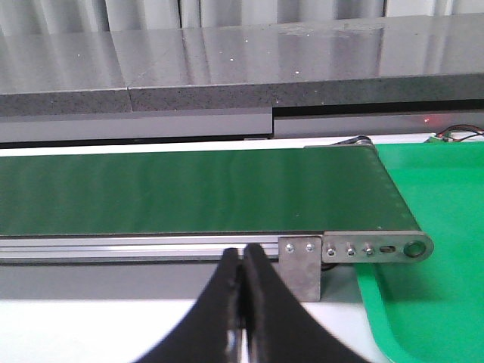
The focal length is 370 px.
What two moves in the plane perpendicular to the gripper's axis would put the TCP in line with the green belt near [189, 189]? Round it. Left 0.05 metres, then down 0.07 metres.
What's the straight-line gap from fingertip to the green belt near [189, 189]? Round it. 0.24 metres.
